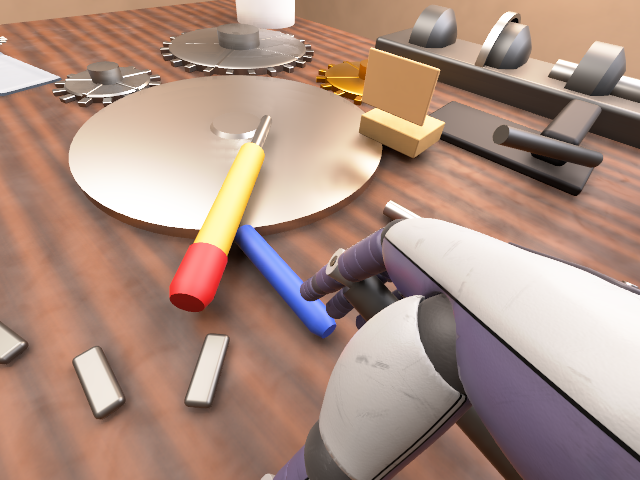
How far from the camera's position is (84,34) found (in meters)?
0.80

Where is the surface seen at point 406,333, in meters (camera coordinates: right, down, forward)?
(0.021, 0.023, 0.078)

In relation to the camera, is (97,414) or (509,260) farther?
(97,414)

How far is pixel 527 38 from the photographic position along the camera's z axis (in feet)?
2.12

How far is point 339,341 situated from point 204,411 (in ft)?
0.38

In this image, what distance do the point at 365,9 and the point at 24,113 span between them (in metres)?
2.46

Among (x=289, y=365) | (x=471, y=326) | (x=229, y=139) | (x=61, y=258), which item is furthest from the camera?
(x=229, y=139)

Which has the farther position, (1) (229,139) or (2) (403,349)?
(1) (229,139)

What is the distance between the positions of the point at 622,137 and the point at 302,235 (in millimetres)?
617

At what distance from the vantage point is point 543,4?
1675 mm

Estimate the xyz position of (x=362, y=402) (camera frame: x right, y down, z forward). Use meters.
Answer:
(0.011, 0.041, 0.080)

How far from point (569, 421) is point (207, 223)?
29.2cm

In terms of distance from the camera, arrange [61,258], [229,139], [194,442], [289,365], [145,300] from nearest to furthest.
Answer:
[194,442], [289,365], [145,300], [61,258], [229,139]

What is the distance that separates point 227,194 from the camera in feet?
1.07

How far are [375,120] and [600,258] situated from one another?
0.33m

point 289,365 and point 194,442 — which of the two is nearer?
point 194,442

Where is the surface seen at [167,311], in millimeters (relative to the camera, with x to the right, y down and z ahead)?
(-135, 63, 282)

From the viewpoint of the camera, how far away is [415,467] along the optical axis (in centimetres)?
21.4

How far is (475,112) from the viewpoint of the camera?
58.4cm

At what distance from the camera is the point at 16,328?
0.26 meters

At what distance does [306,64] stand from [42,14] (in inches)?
84.58

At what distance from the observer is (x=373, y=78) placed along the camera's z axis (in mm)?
430

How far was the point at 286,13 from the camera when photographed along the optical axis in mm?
939
